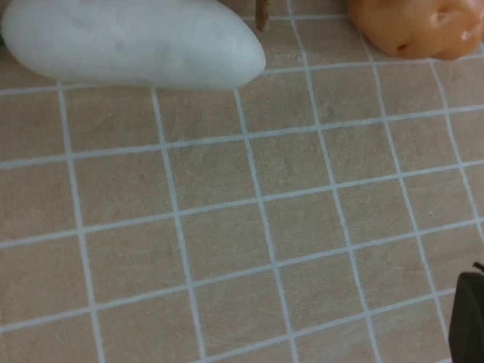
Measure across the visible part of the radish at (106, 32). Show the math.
Real size ~ 12.2 cm
Endpoints: (0, 28), (258, 40)
Apparent size = sqrt((258 - 0)**2 + (40 - 28)**2) = 258 px
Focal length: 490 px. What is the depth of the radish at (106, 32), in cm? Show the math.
Distance = focal length * real size / apparent size = 490 * 12.2 / 258 = 23.2 cm
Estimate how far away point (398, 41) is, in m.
0.308
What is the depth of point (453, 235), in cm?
31.9
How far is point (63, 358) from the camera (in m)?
0.237
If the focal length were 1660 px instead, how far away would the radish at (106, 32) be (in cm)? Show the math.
Distance = focal length * real size / apparent size = 1660 * 12.2 / 258 = 78.5 cm
